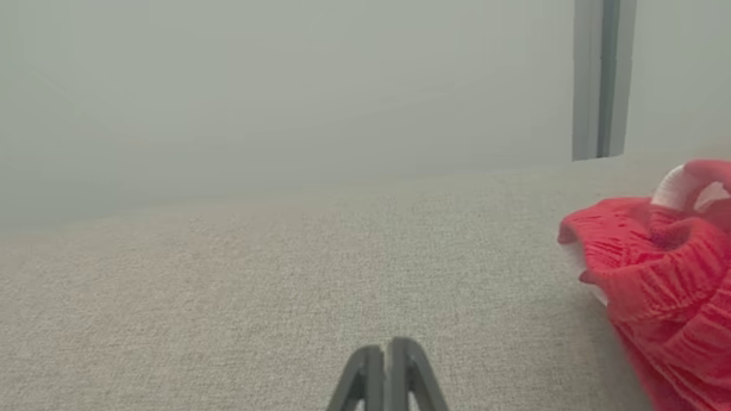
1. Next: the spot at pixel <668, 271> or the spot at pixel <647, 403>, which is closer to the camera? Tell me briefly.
Going with the spot at pixel <668, 271>.
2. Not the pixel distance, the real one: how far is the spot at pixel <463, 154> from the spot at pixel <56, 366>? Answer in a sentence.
They're about 0.540 metres apart.
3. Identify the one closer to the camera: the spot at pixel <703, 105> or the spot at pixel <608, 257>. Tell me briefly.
the spot at pixel <608, 257>
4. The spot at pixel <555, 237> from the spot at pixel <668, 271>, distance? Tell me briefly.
approx 0.150 metres
